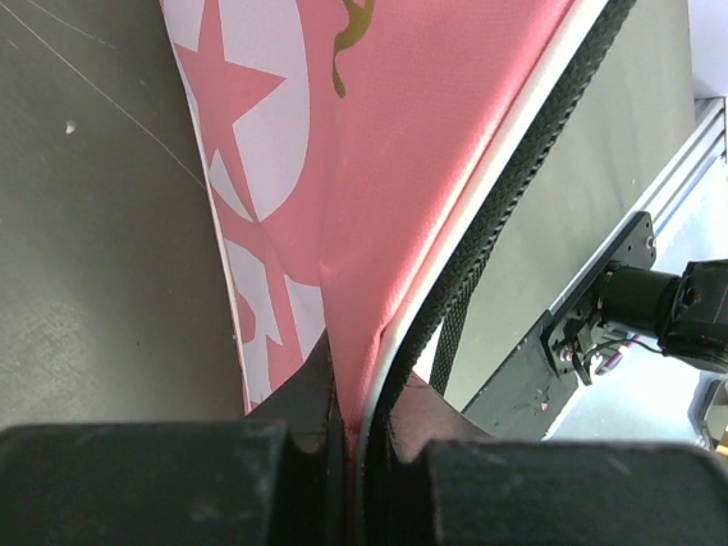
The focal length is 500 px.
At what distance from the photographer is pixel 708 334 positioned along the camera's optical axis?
1.286ft

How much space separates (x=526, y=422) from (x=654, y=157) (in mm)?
312

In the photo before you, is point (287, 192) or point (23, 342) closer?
point (287, 192)

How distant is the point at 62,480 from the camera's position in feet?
0.104

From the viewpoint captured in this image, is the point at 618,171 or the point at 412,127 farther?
the point at 618,171

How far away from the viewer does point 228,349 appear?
0.266 meters

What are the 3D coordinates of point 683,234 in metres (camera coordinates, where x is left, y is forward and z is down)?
(-0.398, 0.621, -0.048)

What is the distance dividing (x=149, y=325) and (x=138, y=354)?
0.049 feet

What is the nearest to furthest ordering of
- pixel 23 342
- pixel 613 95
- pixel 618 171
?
pixel 23 342 → pixel 613 95 → pixel 618 171

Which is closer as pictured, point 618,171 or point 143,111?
point 143,111

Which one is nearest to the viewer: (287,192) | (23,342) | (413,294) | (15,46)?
(413,294)

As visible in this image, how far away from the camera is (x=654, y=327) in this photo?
442 millimetres

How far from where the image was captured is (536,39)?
0.064 metres

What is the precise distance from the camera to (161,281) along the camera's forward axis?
0.773 ft

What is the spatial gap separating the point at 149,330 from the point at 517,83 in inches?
8.55

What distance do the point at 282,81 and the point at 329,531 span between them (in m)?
0.112

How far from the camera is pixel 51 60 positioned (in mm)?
191

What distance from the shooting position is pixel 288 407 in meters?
0.086

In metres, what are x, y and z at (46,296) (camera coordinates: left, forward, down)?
(0.134, 0.207, 0.010)

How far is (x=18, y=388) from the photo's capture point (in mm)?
207

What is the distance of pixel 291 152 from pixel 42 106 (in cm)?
12.4

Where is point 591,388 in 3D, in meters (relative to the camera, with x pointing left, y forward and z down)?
(-0.248, 0.544, 0.125)

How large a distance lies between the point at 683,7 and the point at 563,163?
0.798 feet
